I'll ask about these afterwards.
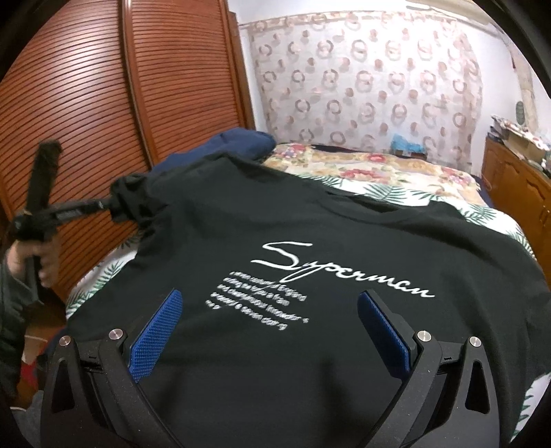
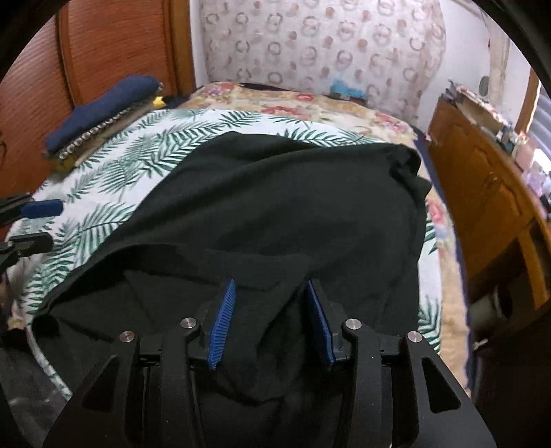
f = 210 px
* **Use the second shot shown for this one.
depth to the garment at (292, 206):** 162 mm.
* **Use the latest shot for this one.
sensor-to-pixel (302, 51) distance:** 1384 mm.
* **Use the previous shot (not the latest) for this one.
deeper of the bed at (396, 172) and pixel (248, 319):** The bed at (396, 172).
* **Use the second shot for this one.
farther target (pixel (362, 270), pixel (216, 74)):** Pixel (216, 74).
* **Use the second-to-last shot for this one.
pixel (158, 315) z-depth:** 82 mm.
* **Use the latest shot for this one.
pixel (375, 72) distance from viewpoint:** 1299 mm.
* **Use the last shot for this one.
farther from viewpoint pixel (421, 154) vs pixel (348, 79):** Pixel (348, 79).
